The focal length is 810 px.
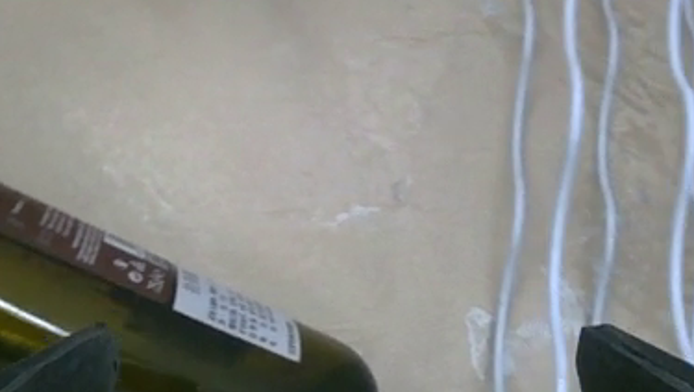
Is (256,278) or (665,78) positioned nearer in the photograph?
(256,278)

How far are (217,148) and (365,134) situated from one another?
69 millimetres

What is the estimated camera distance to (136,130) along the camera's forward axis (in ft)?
1.233

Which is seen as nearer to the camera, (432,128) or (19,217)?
(19,217)

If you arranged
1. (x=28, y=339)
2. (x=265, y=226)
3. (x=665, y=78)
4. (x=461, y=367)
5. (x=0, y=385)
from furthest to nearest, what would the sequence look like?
(x=665, y=78)
(x=265, y=226)
(x=461, y=367)
(x=28, y=339)
(x=0, y=385)

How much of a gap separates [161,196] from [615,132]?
0.213 metres

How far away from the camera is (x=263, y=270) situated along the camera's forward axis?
0.352 m

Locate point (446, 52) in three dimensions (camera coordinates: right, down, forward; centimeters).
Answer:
(5.0, -7.1, 39.3)

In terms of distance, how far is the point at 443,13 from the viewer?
1.319 feet

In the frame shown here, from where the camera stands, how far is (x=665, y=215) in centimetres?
36.2

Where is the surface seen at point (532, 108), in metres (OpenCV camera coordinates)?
(0.089, -0.042, 0.382)

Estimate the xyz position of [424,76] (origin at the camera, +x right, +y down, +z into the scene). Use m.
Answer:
(0.038, -0.058, 0.388)

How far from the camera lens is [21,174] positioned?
1.205ft

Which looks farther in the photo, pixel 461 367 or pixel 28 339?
pixel 461 367

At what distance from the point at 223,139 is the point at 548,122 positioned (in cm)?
15.4

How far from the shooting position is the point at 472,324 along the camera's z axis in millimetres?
344

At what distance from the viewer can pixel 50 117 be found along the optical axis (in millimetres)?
378

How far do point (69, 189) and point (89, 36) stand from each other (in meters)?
0.082

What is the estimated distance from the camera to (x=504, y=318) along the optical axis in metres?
0.342

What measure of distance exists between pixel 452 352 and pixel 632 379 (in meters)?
0.223

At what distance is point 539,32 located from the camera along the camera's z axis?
39.8 cm

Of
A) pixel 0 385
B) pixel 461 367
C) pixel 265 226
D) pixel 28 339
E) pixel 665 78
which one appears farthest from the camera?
pixel 665 78

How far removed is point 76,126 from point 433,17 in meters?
0.182
